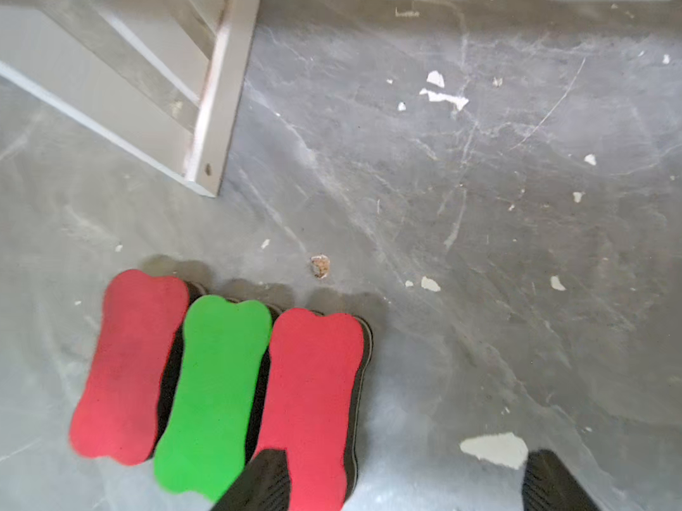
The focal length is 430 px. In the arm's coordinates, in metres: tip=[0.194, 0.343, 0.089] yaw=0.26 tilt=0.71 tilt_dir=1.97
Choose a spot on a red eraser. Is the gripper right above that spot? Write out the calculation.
Red eraser: pixel (113, 428)
Going straight down, the gripper lands at: (424, 414)
Error right in the image ~ -0.120 m
Error up in the image ~ -0.005 m
Image right, in the arm's axes = (cos(yaw), sin(yaw)) = (cos(0.26), sin(0.26)) = (0.966, 0.257)
Image up, in the arm's axes = (-sin(yaw), cos(yaw)) = (-0.257, 0.966)
Move = error right * image right + error up * image up = -0.120 * (0.966, 0.257) + (-0.005) * (-0.257, 0.966) = (-0.115, -0.036) m
New position = tip + move = (0.194, 0.343) + (-0.115, -0.036) = (0.079, 0.307) m
Distance to move = sqrt((-0.115)**2 + (-0.036)**2) = 0.121 m
Lined up (within 0.02 m)? 0.121 >= 0.02, so no
